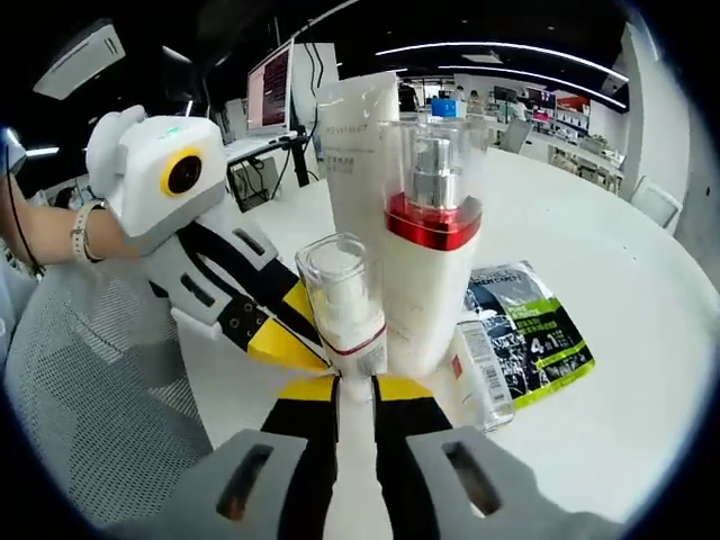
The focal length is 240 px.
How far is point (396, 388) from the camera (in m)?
0.089
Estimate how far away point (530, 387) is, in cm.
12.9
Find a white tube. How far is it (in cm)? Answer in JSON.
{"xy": [358, 146], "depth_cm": 10.3}
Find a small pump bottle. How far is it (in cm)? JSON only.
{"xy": [342, 304], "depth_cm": 8.4}
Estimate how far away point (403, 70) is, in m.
3.814
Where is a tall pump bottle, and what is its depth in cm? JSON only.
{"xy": [433, 242], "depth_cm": 8.6}
